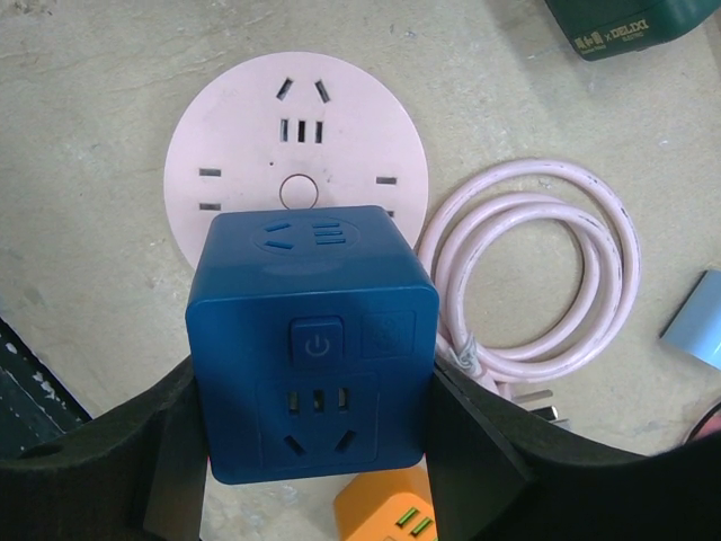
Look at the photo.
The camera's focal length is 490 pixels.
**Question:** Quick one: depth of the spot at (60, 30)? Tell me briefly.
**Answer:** Approximately 7.1 inches.

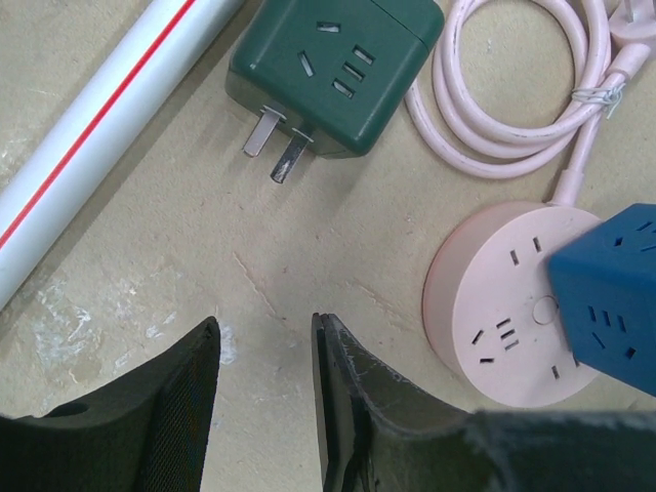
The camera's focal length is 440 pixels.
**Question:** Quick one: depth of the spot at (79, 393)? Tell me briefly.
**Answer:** Approximately 7.6 inches.

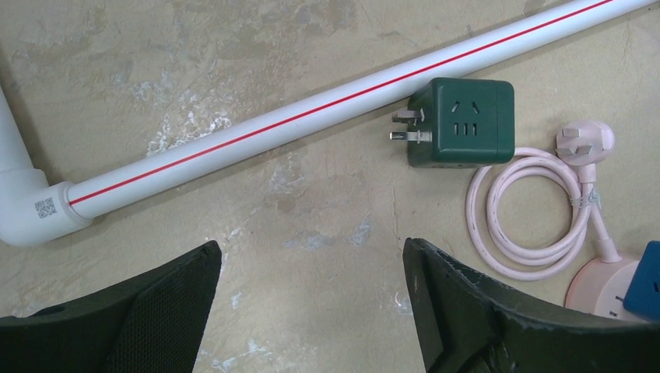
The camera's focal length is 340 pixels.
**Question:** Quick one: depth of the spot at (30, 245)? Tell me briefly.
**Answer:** Approximately 8.6 inches.

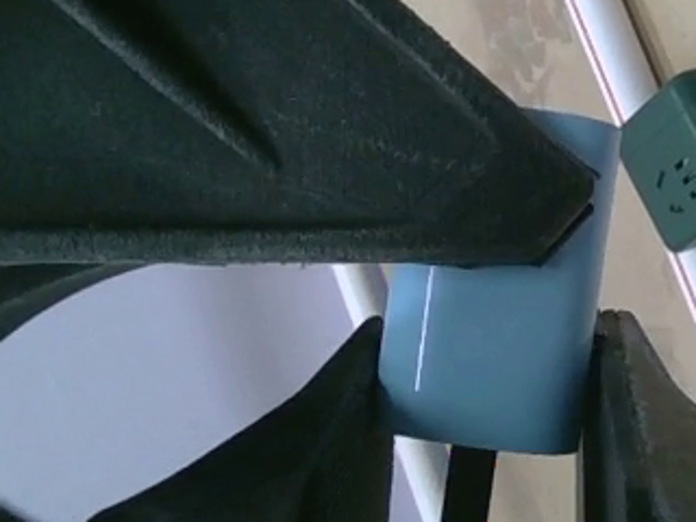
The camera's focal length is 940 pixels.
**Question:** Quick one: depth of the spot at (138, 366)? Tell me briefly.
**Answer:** Approximately 28.1 inches.

